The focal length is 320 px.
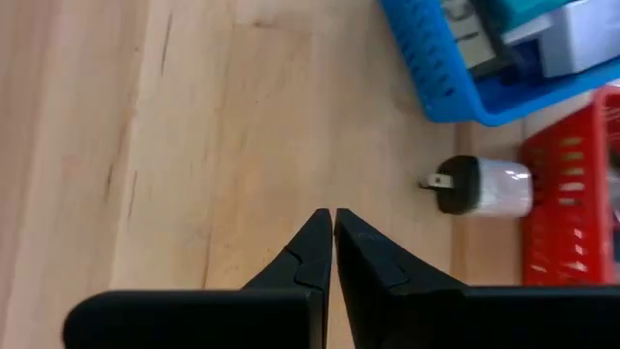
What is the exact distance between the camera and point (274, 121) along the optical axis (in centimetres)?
17.6

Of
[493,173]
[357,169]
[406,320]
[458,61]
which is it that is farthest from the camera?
[357,169]

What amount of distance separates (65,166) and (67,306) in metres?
0.070

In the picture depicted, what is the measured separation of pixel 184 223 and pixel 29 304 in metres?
0.083

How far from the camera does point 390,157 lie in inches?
7.18

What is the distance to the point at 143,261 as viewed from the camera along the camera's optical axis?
162mm

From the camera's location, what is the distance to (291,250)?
0.244 feet

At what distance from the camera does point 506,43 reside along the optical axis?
0.167 metres

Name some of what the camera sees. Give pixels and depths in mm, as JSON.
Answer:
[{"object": "small black-and-white plug adapter", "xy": [477, 187], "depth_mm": 158}]

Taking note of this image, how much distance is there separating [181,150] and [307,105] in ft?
0.240

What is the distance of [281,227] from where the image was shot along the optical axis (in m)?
0.172

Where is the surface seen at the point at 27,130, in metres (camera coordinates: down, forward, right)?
(-0.023, 0.161, -0.146)

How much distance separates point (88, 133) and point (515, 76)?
23.7 cm

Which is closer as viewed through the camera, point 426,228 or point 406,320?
point 406,320

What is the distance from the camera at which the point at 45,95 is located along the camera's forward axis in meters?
0.163

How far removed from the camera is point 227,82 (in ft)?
0.574

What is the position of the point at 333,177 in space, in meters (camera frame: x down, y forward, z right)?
(0.002, 0.178, 0.013)

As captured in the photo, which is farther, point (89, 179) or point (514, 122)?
point (514, 122)
